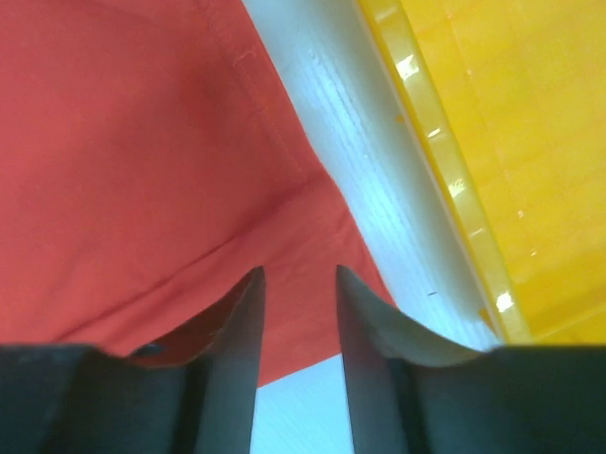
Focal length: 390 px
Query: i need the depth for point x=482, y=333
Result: Around 24.2 cm.
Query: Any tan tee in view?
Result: No.
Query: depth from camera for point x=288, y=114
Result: Around 18.7 cm.
